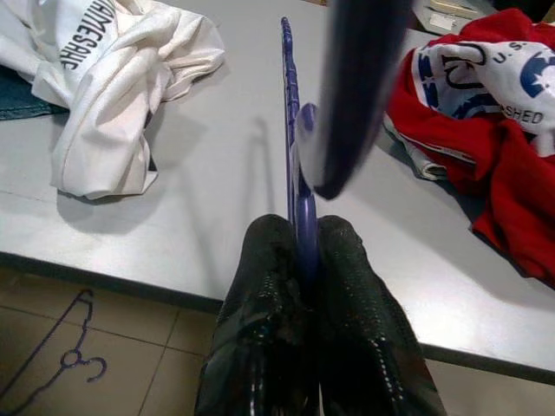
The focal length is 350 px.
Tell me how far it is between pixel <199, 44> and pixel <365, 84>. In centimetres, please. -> 35.0
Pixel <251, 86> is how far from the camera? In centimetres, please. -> 36.7
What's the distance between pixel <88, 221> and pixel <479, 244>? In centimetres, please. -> 27.1
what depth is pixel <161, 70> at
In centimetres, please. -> 28.6
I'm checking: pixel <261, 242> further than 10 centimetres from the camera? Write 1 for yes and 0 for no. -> 0
